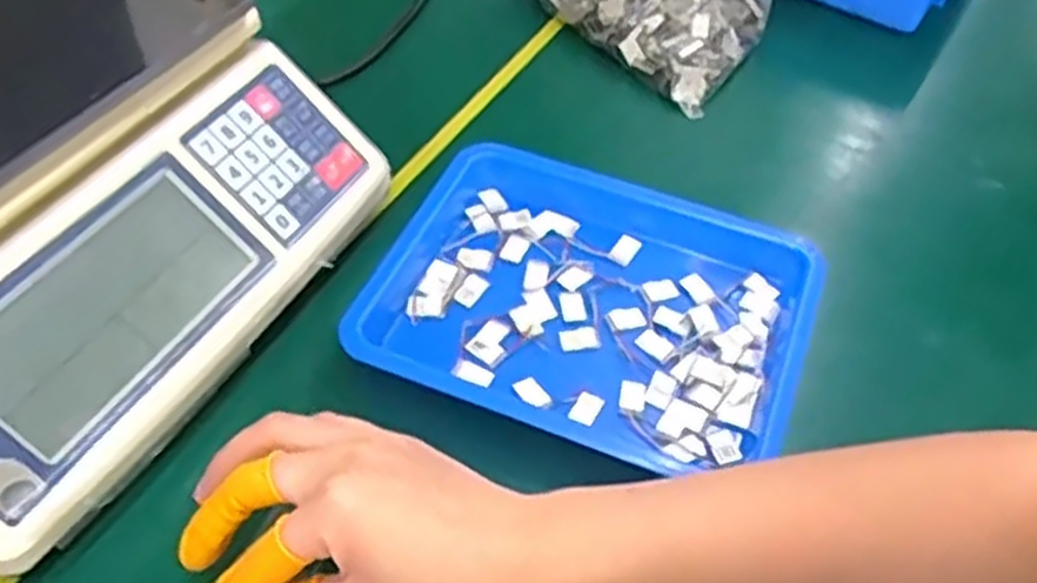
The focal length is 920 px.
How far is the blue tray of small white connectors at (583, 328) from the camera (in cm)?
48.1
